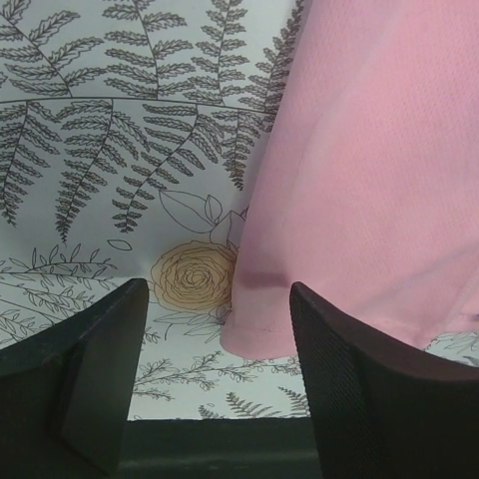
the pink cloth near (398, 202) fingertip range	0.079 meters
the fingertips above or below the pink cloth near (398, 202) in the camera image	below
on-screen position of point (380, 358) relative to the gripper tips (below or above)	below
